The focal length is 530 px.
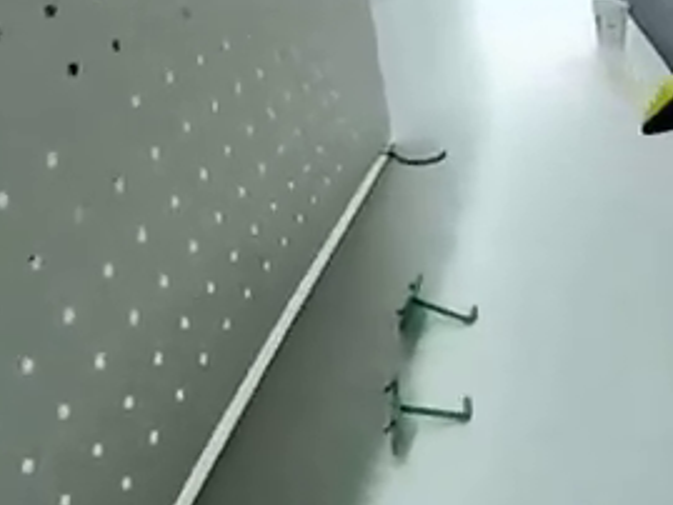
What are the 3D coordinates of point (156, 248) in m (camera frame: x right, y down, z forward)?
(-0.079, -0.004, 0.225)

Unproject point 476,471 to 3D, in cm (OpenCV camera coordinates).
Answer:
(6.8, 10.3, 23.1)

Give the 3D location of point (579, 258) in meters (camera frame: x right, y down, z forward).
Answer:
(0.170, -0.001, 0.346)

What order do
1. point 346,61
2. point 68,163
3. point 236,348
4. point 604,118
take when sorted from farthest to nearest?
point 604,118
point 346,61
point 236,348
point 68,163

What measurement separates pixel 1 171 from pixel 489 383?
251mm

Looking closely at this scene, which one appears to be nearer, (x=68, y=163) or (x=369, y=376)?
(x=68, y=163)

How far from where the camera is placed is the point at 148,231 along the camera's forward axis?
22.0 centimetres

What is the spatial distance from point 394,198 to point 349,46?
0.14m

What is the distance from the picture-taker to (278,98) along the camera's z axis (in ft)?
1.04

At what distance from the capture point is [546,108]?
57.9cm

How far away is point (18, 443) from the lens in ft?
0.50

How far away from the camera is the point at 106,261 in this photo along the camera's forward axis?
0.646 feet

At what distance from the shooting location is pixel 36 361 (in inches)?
6.42

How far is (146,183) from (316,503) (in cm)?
16.8

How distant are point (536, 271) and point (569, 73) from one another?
1.574 ft

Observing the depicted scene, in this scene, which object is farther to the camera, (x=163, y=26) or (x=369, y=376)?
(x=369, y=376)

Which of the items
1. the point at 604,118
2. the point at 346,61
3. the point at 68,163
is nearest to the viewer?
the point at 68,163

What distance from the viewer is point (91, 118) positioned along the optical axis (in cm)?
18.5

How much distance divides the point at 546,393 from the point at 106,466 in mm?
222

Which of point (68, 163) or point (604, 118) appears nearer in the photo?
point (68, 163)

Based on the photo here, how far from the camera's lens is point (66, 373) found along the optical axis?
0.18m

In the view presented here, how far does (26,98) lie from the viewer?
155 mm

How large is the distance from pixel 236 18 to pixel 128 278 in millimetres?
155
